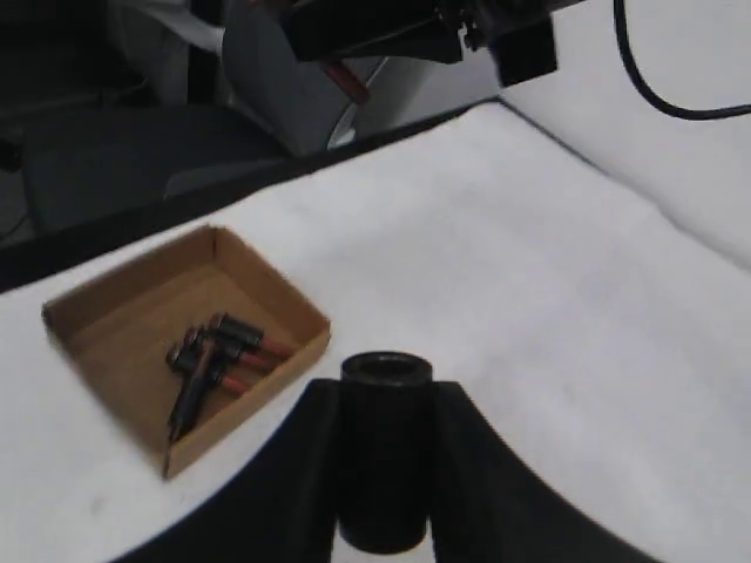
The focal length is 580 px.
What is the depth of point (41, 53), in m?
1.551
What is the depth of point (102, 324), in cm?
46.7
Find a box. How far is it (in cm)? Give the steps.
Position in the image: (115, 325)
Edges: (101, 398), (267, 264)
Size in pixels = √((267 - 101)² + (398 - 264)²) = 213 px
True size ≈ 16.4 cm
Distance from the camera = focal length · true size / size in pixels = 580 · 16.4 / 213 = 44.7 cm
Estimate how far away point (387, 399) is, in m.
0.102
